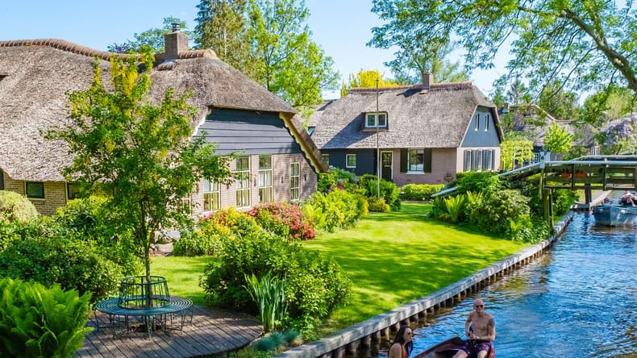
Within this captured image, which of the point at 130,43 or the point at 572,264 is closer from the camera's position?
the point at 572,264

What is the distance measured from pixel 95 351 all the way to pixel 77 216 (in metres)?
7.71

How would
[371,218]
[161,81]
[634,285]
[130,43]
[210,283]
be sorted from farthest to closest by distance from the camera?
[130,43] > [371,218] > [161,81] > [634,285] > [210,283]

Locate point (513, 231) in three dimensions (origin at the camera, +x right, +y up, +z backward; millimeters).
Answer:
(8209, -2212, -27820)

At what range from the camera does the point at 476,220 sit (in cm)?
2916

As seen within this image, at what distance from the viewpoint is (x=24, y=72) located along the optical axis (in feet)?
92.8

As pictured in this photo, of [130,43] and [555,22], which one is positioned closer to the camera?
[555,22]

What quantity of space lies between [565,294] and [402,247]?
6.00m

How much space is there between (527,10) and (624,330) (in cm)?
1588

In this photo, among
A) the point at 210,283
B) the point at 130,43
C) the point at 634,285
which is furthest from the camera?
the point at 130,43

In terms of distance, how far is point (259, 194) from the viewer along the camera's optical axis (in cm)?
2683

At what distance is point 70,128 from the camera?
1313cm

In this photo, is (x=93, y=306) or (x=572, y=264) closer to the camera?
(x=93, y=306)

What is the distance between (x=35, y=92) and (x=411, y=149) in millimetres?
27088

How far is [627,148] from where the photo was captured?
209 ft

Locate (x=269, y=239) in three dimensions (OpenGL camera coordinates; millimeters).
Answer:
(-1177, -1457, -15874)

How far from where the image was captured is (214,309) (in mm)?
15398

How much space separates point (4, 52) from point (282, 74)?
20479mm

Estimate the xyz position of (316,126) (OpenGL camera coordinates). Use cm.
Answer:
(-16, 390, -5069)

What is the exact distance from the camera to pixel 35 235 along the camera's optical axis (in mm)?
17031

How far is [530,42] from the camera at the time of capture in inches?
1135

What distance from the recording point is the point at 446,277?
2047cm

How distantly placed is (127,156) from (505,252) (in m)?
17.0
